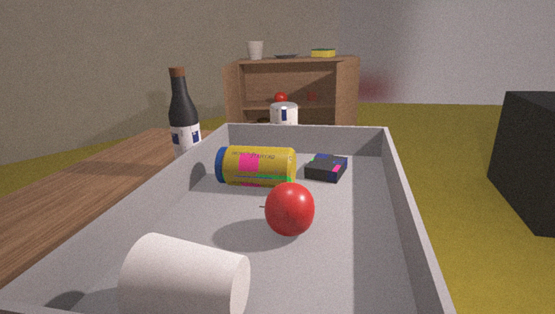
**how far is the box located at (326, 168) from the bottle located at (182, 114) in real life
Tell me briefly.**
It's about 12.2 inches.

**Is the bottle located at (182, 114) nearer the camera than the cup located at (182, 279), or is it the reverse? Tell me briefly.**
The cup is nearer.

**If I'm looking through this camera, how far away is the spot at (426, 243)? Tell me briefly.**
Around 13.3 inches.

